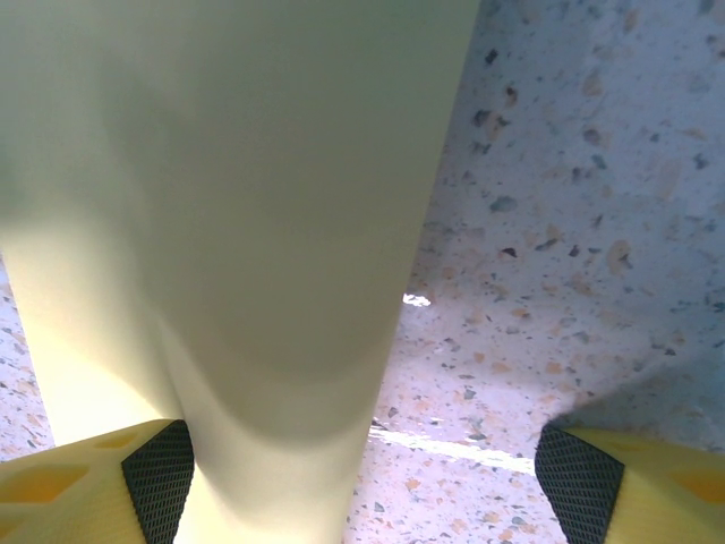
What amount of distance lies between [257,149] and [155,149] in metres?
0.019

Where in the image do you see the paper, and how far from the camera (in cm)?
(227,228), 8.0 cm

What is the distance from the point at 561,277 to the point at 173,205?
0.224 feet

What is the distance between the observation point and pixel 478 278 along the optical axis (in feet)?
0.246

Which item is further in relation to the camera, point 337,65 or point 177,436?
point 177,436

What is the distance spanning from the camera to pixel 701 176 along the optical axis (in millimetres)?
61

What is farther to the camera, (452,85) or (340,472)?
(340,472)

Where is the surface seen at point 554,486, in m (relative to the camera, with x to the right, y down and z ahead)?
(0.039, 0.043, 0.091)

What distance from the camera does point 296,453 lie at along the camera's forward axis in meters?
0.105

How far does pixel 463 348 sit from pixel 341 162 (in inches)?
1.59

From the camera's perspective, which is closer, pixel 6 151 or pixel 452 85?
pixel 452 85

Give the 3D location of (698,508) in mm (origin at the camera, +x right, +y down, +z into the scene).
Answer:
(43, 30, 57)

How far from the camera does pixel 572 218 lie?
0.220 feet

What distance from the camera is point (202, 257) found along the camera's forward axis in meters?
0.084

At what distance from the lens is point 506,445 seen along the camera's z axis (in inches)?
3.61

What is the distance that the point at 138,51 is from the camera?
69 millimetres

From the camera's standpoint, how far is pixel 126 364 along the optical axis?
105mm

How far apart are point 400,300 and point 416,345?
0.010 metres
